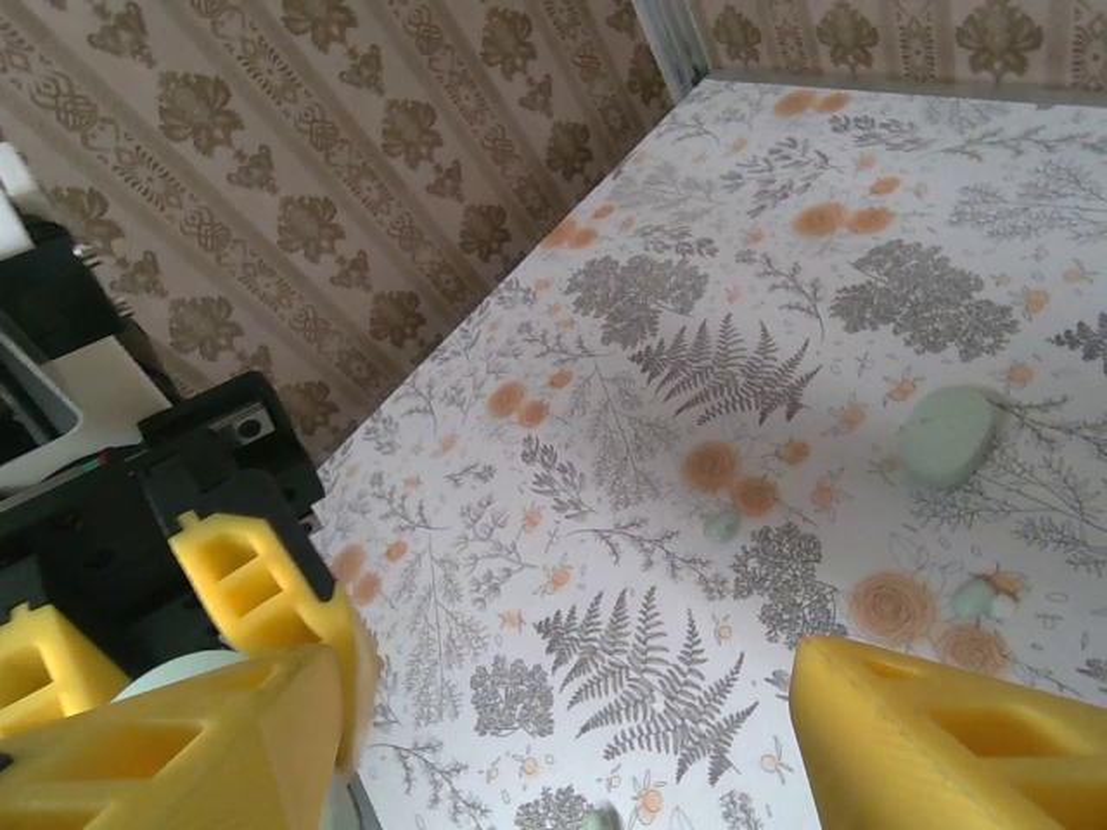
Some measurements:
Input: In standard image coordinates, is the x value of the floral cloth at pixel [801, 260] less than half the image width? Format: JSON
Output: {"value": "no"}
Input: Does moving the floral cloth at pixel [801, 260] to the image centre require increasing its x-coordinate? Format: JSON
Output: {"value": "no"}
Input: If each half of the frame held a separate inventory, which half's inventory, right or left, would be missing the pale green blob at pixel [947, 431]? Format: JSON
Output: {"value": "left"}
